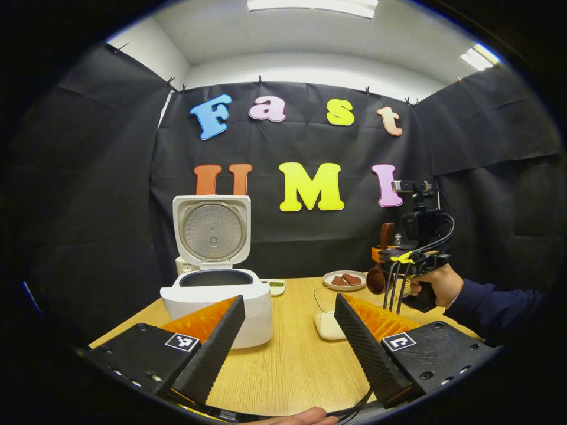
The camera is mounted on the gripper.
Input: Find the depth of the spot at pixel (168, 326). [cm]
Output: I'd say 7.8 cm.
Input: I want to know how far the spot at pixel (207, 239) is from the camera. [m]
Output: Depth: 0.531 m.
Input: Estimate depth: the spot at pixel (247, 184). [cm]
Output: I'd estimate 95.0 cm.
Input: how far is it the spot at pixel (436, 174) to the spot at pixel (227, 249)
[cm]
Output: It's about 119.3 cm.
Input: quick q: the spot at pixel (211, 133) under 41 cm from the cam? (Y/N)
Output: N
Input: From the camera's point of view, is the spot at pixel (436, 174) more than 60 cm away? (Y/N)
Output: Y
